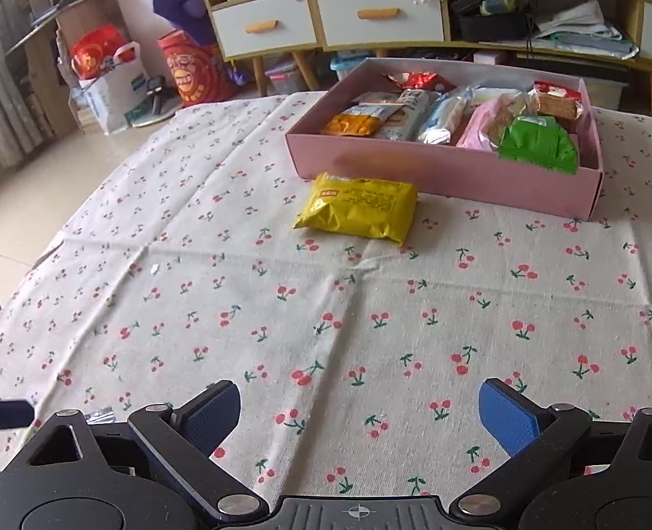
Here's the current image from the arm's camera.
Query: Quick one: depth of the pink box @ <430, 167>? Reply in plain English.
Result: Roughly 29.5 cm from the viewpoint.
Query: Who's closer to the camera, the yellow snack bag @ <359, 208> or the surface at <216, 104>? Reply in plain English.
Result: The yellow snack bag @ <359, 208> is closest.
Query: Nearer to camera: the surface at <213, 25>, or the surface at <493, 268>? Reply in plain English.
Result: Going with the surface at <493, 268>.
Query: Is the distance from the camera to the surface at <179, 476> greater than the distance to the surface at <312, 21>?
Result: No.
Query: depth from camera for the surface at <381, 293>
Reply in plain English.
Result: Roughly 25.5 cm.
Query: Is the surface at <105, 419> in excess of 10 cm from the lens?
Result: Yes.
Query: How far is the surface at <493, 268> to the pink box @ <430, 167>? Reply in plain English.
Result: Estimated: 9.2 cm.
